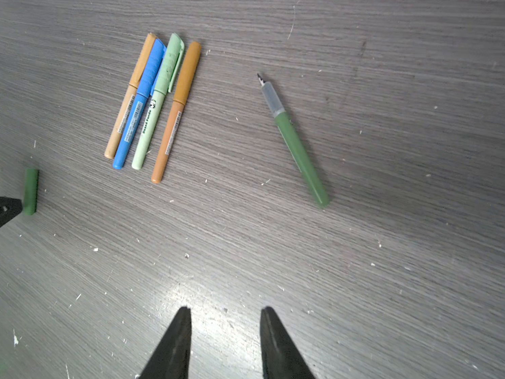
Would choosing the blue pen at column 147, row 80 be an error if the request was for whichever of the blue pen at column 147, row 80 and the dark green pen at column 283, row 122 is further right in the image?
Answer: yes
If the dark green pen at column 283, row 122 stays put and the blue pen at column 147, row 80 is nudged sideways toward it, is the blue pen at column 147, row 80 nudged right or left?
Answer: right
